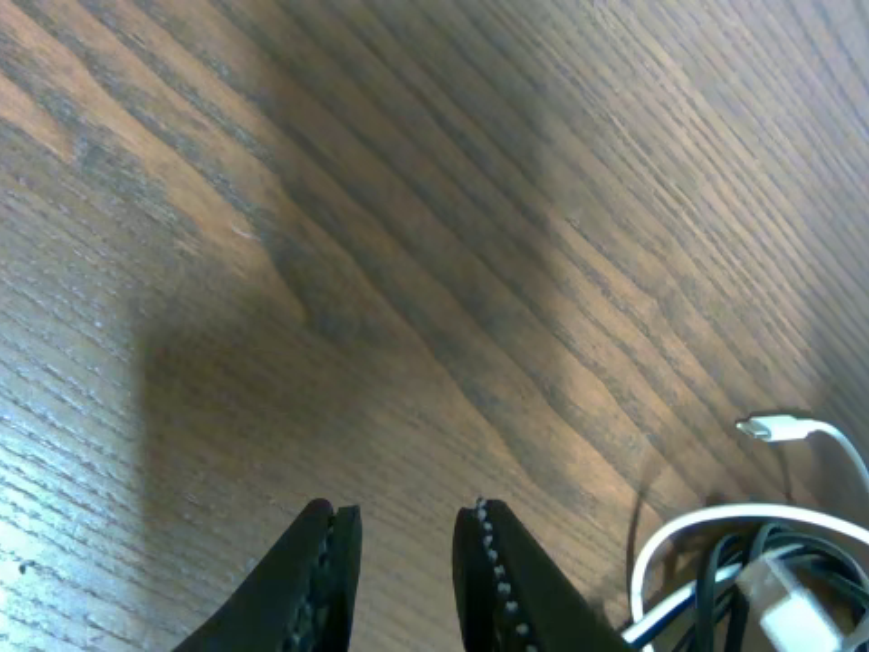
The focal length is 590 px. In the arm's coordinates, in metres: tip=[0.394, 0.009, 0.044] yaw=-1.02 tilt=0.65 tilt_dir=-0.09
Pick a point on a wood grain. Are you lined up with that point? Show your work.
Wood grain: pixel (399, 256)
Where the gripper would land if lowered straight down: (313, 471)
Offset right in the picture ~ 0.021 m
Offset up in the picture ~ 0.055 m
Picture right, in the arm's axes = (cos(yaw), sin(yaw)) = (cos(-1.02), sin(-1.02)) = (0.523, -0.852)
Picture up, in the arm's axes = (-sin(yaw), cos(yaw)) = (0.852, 0.523)
Move = offset right * picture right + offset up * picture up = 0.021 * (0.523, -0.852) + 0.055 * (0.852, 0.523) = (0.058, 0.011) m
Goal = tip + move = (0.394, 0.009) + (0.058, 0.011) = (0.452, 0.020) m
Distance to move = sqrt(0.058**2 + 0.011**2) = 0.059 m
Lined up (within 0.02 m)? 0.059 >= 0.02, so no
